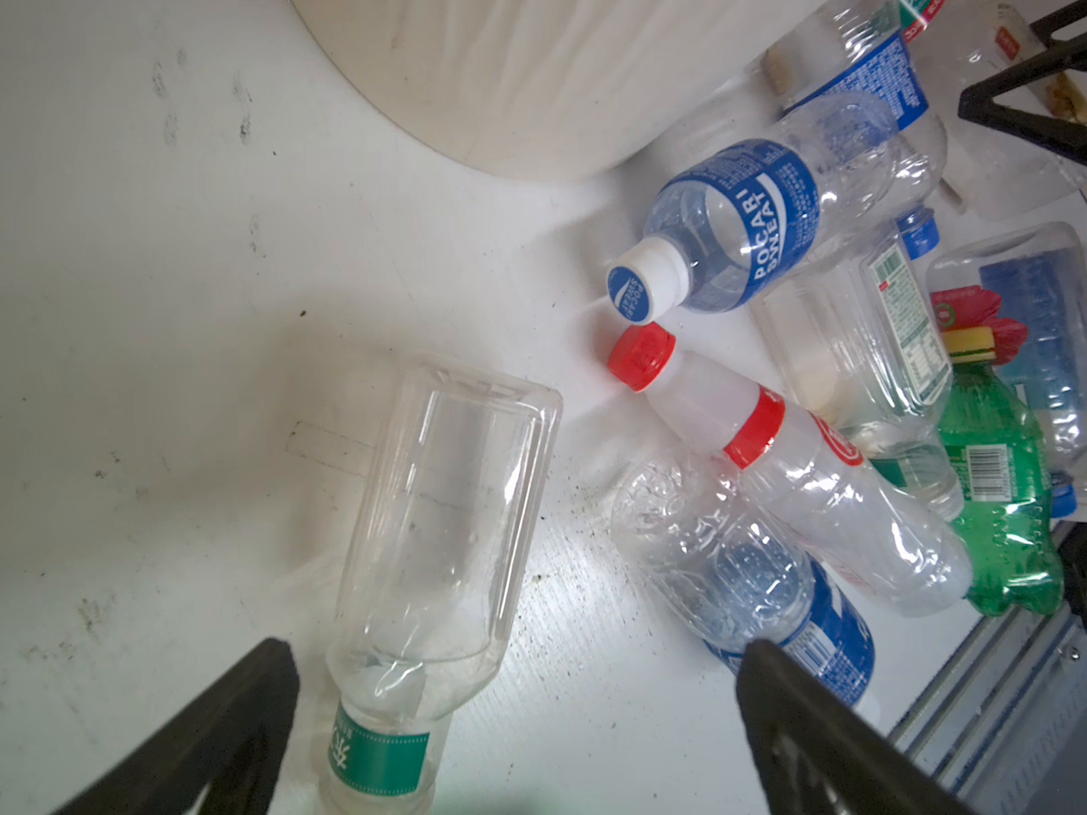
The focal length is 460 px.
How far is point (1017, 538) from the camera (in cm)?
26.0
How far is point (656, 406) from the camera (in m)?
0.22
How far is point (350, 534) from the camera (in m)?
0.18
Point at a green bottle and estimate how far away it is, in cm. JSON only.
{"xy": [989, 428], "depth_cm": 26.4}
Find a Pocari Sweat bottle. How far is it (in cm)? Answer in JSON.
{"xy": [740, 216], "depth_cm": 18.2}
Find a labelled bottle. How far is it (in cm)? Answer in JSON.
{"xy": [867, 528], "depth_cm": 21.2}
